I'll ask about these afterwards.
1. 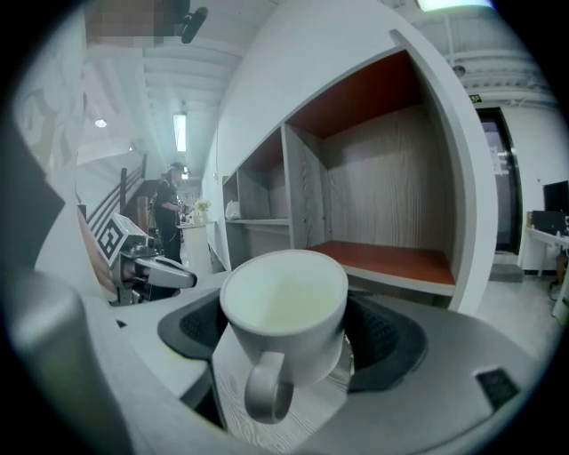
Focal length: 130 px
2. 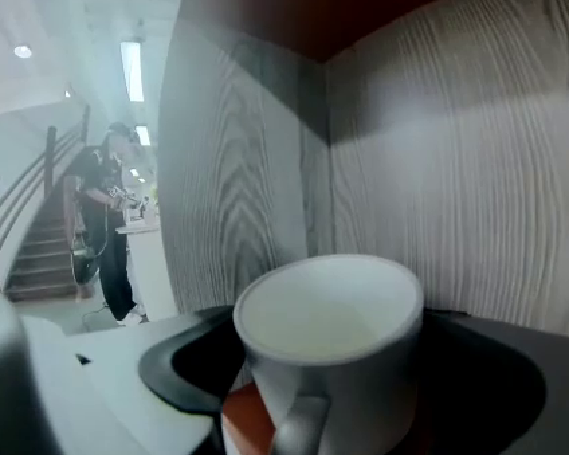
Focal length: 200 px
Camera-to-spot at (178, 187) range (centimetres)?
12.6 centimetres, roughly.
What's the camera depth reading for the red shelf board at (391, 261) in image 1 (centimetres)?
About 16.1 centimetres from the camera.
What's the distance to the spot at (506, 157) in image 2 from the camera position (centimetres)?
About 6.9 centimetres.
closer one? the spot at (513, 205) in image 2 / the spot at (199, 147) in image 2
It's the spot at (513, 205) in image 2.
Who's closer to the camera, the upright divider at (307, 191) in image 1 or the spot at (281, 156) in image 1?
the upright divider at (307, 191) in image 1
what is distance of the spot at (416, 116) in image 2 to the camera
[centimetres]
11.2 centimetres or so.
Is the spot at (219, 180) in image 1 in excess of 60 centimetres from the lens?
yes
